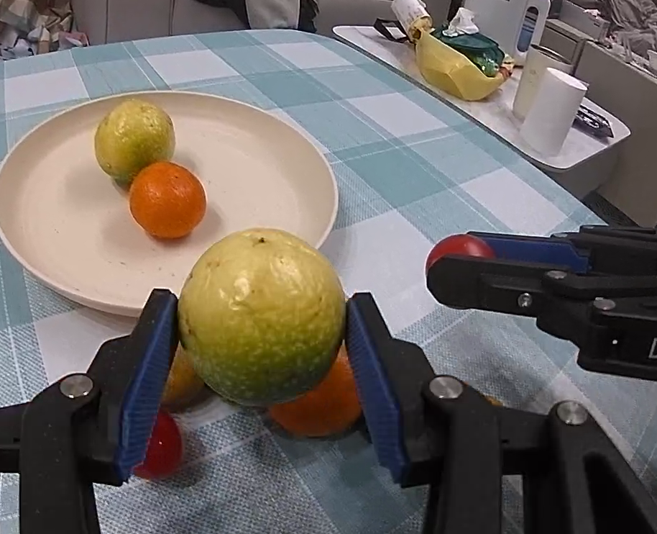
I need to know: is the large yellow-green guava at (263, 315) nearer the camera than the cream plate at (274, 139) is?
yep
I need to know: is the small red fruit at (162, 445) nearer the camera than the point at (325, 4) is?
yep
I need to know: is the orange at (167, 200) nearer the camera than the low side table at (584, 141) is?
yep
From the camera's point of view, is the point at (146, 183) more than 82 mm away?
yep
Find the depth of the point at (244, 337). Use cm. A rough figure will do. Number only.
10
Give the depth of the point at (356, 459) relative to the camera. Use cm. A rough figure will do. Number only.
17
